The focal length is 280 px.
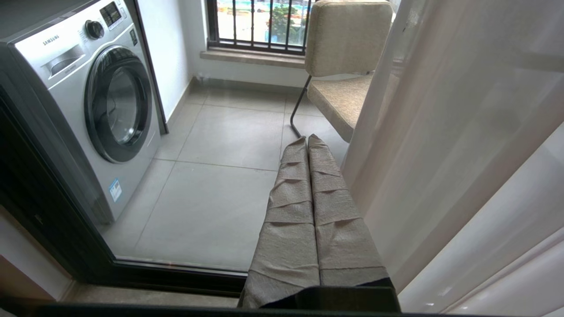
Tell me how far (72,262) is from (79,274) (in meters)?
0.079

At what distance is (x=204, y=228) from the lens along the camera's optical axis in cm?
132.2

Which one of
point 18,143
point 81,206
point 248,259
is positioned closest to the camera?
point 18,143

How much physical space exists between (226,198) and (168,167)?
1.279 ft

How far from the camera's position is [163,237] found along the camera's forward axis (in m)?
1.272

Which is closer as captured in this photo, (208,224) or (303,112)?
(208,224)

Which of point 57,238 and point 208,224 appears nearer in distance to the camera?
point 57,238

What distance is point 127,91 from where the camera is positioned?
1.225 metres

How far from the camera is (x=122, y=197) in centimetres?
128.6

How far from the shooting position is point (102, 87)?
102.4cm

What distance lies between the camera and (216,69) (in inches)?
82.84

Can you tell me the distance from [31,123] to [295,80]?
1.681m

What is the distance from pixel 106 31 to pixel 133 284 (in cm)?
96.6

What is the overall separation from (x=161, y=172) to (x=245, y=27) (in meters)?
1.162

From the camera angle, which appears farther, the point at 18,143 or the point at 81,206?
the point at 81,206

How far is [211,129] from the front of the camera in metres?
1.819

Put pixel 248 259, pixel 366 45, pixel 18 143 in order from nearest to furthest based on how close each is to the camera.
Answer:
1. pixel 18 143
2. pixel 248 259
3. pixel 366 45

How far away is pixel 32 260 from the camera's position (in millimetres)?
857

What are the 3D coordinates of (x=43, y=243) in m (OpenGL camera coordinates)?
(-0.756, -0.252, -0.882)

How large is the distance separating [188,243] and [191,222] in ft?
0.356

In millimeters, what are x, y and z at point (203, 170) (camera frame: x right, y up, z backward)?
(-450, -47, -1571)

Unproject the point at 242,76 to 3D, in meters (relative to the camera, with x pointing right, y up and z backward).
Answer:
(-0.323, 0.641, -2.138)

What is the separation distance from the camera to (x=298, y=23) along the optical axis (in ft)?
6.461
